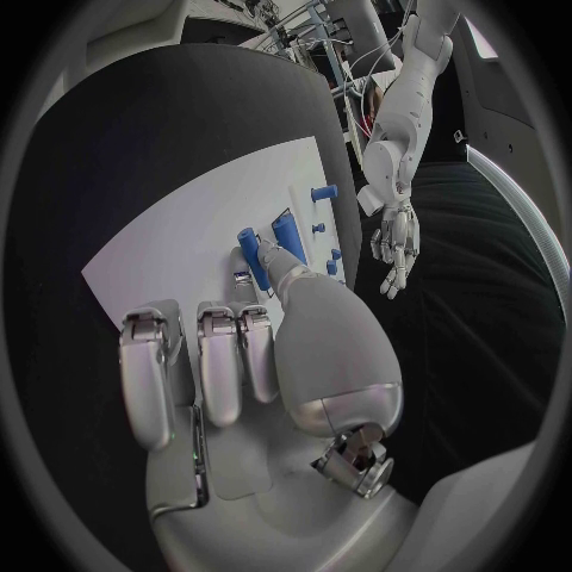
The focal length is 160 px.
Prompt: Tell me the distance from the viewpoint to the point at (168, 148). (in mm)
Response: 102 millimeters.

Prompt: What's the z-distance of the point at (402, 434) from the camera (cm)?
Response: 39 centimeters.

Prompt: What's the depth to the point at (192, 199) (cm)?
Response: 13 centimeters.

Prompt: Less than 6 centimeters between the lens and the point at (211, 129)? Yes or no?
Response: No.

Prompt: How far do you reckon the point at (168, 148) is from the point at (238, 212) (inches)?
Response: 4 inches.

